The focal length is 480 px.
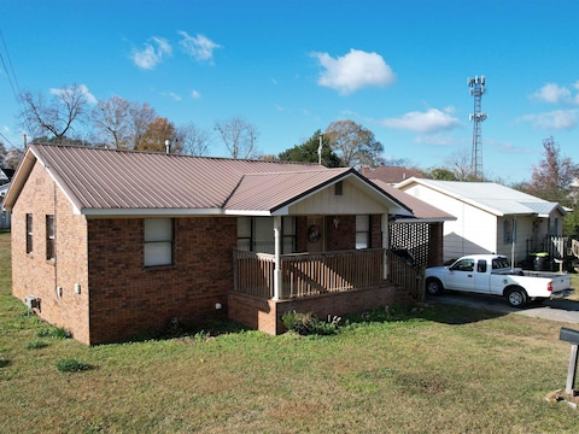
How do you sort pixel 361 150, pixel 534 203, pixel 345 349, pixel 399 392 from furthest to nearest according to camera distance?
pixel 361 150, pixel 534 203, pixel 345 349, pixel 399 392

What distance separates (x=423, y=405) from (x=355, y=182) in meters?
6.76

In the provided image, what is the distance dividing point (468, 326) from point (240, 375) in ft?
23.1

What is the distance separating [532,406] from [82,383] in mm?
7019

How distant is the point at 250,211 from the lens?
11057 millimetres

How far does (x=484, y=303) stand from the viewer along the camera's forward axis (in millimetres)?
16091

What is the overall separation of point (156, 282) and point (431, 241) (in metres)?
12.2

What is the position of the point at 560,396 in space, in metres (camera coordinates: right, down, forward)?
(4.08, 2.71, 7.46)

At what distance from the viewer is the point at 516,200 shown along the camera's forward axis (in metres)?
27.4

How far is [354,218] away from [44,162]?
9069mm

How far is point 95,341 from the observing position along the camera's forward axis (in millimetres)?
10209

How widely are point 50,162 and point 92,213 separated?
2.92 m

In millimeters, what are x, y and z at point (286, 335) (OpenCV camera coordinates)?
(-77, 2721, 10900)

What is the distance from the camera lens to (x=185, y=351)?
31.9ft

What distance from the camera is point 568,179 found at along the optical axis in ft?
196

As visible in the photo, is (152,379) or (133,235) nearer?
(152,379)

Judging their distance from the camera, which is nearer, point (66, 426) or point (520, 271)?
point (66, 426)

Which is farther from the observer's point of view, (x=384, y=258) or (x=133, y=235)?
(x=384, y=258)

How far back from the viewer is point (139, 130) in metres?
53.4

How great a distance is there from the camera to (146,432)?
238 inches

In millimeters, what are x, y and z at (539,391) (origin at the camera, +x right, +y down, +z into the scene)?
(3999, 2795, 7894)

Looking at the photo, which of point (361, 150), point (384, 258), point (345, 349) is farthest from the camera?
point (361, 150)

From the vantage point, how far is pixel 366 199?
13374 mm
